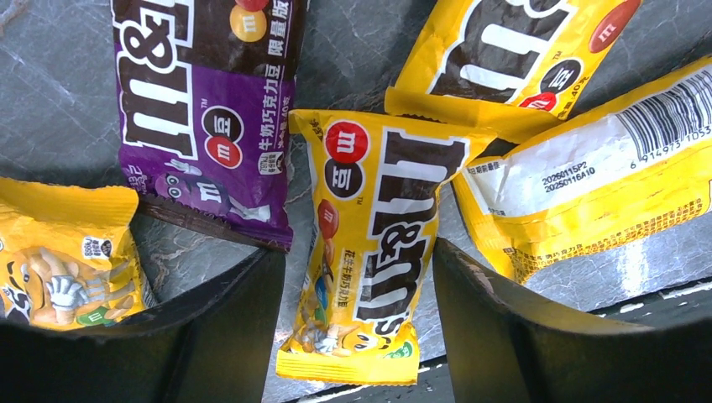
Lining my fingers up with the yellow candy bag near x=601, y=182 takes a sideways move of 0.080 meters to the right.
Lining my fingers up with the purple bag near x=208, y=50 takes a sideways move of 0.037 meters to the left.
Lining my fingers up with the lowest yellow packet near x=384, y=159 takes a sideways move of 0.008 meters to the right.
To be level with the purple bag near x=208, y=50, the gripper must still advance 0.009 meters.
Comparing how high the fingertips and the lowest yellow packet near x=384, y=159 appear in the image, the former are lower.
